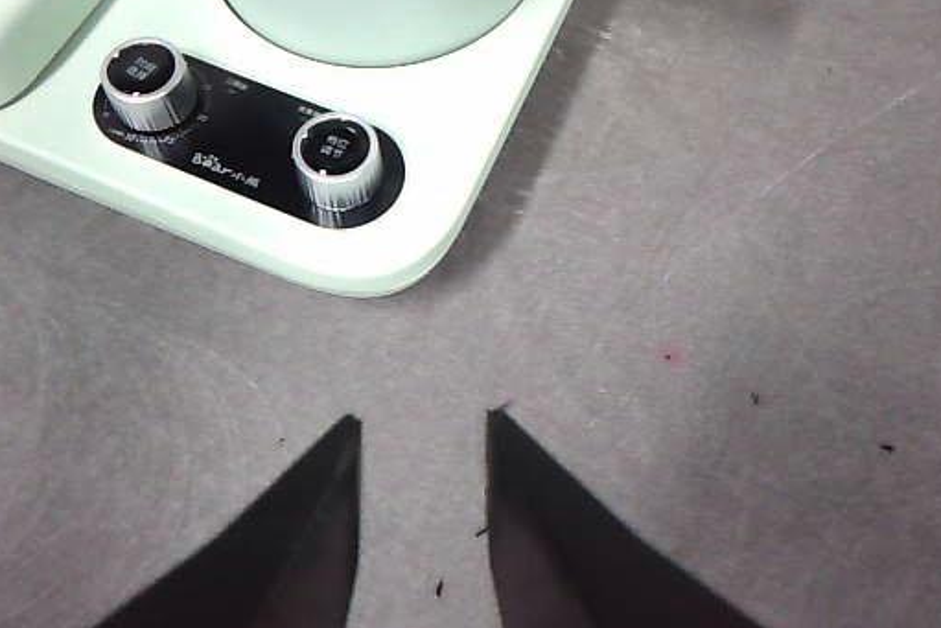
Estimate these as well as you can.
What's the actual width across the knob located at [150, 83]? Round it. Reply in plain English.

Something like 3 cm.

